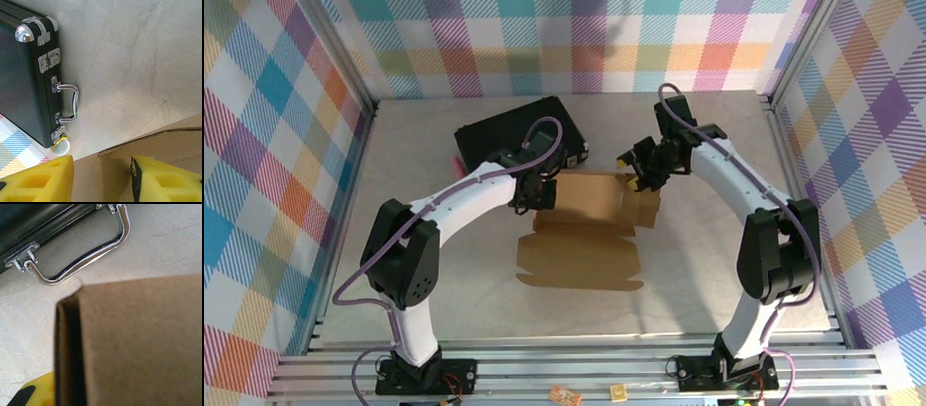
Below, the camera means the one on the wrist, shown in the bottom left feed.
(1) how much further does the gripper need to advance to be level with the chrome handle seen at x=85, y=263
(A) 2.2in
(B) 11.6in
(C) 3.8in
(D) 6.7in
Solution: C
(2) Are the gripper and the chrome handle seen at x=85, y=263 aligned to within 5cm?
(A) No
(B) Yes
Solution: B
